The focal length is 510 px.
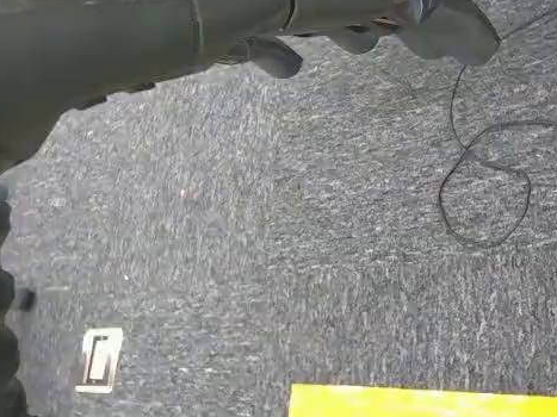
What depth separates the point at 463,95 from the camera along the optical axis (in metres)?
0.687

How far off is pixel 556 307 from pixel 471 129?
0.862 feet

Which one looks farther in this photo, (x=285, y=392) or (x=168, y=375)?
(x=168, y=375)

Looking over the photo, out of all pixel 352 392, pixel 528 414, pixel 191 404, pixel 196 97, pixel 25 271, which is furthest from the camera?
pixel 25 271

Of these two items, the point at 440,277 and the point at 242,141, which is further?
the point at 242,141

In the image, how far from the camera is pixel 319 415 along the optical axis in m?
0.702

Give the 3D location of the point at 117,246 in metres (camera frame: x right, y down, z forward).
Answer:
(-0.332, 0.079, 1.154)

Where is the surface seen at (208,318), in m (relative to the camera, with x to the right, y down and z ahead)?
(-0.114, 0.186, 0.900)

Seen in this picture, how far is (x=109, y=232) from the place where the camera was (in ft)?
3.900

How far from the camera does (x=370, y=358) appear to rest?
2.201 feet

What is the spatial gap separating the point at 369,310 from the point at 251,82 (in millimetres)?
530

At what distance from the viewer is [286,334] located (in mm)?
778

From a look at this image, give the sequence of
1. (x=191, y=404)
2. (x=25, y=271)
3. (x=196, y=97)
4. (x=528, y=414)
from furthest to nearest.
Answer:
(x=25, y=271)
(x=196, y=97)
(x=191, y=404)
(x=528, y=414)

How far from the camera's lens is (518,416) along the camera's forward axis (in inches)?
20.68

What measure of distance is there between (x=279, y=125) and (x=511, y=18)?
0.426 meters

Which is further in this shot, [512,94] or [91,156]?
[91,156]

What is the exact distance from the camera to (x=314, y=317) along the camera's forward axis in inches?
29.59

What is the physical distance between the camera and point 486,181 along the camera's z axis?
2.060ft

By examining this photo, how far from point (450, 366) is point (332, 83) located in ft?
1.638

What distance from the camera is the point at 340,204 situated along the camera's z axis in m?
0.778

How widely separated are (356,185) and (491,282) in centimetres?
26.3

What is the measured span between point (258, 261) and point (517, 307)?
0.431 meters

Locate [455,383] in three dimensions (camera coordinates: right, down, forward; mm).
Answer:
(209, 209, 584)
